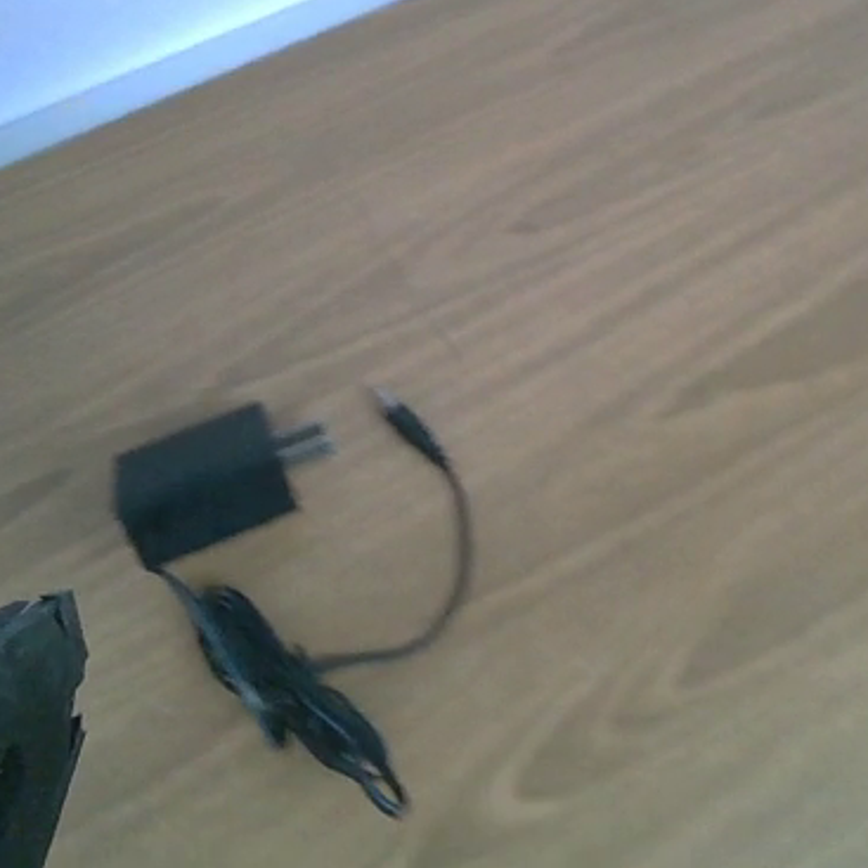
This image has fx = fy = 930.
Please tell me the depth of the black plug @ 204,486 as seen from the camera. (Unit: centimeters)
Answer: 26.9 cm
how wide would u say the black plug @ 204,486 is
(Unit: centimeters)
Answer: 3.7 cm
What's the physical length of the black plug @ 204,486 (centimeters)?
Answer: 7.4 cm
